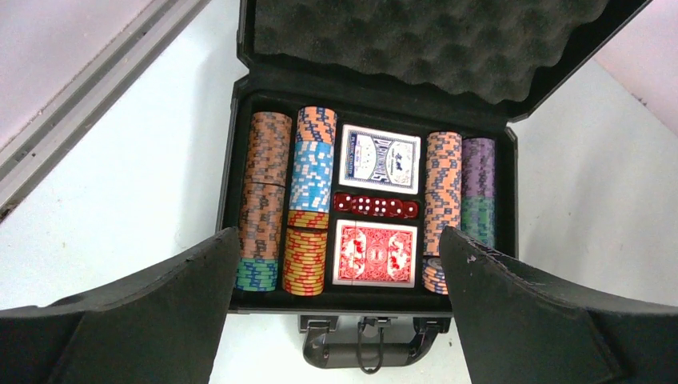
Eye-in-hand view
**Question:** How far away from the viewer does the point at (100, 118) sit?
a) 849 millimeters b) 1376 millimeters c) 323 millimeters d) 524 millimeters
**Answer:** c)

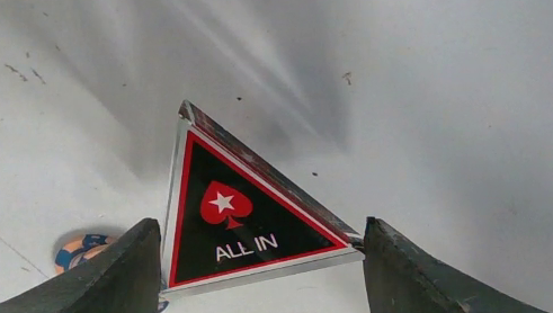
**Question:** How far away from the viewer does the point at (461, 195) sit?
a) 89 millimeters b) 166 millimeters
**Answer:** b)

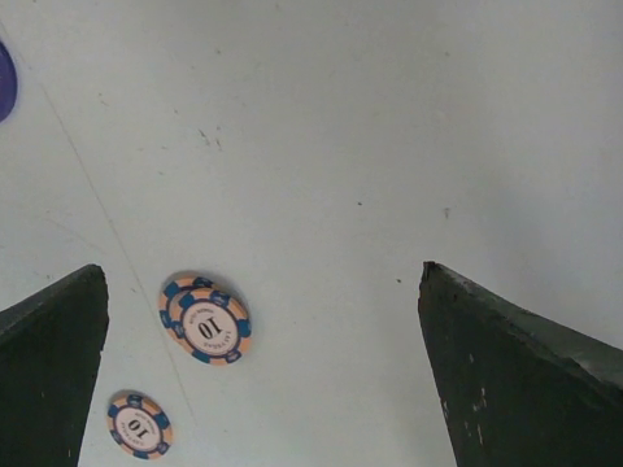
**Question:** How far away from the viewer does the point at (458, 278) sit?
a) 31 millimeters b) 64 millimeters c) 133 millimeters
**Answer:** c)

